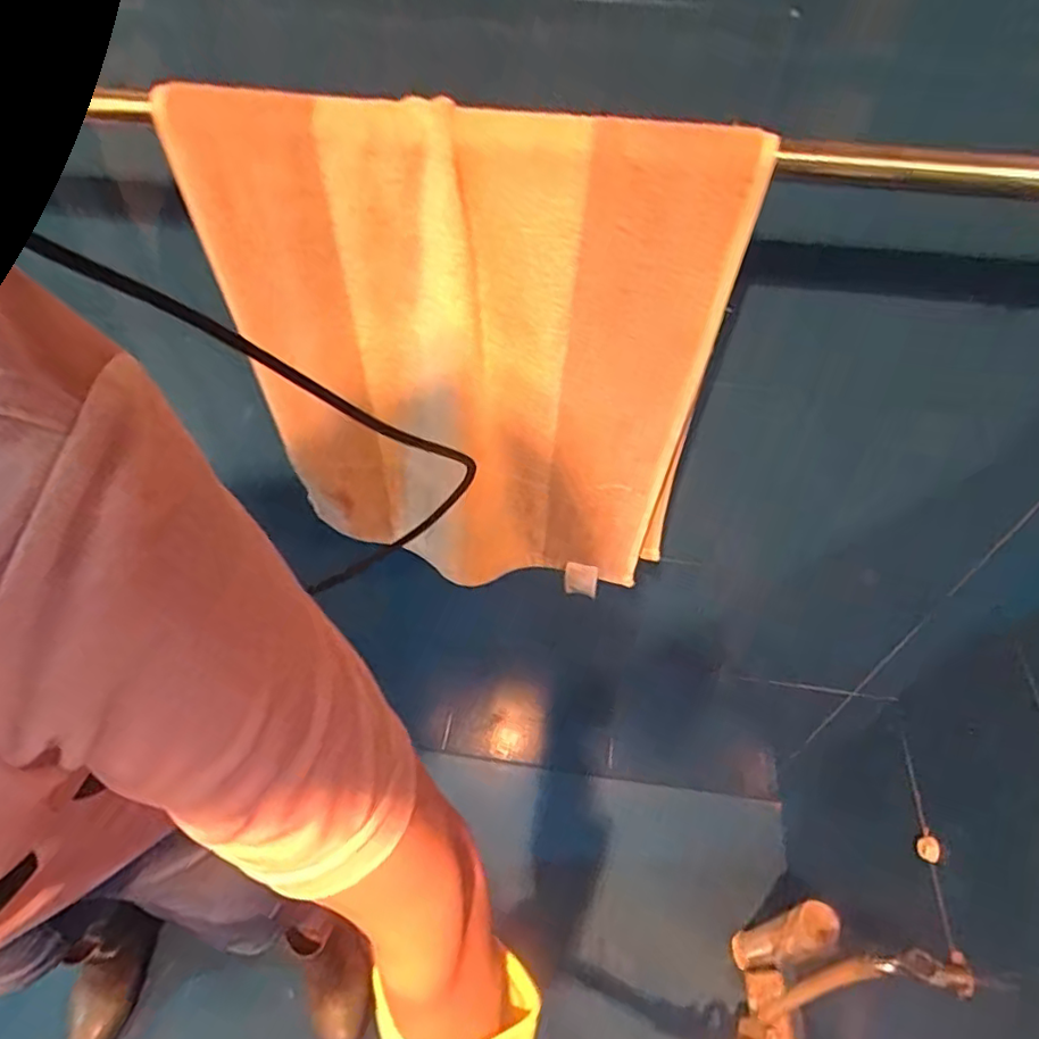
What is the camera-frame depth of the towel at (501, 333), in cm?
48.4
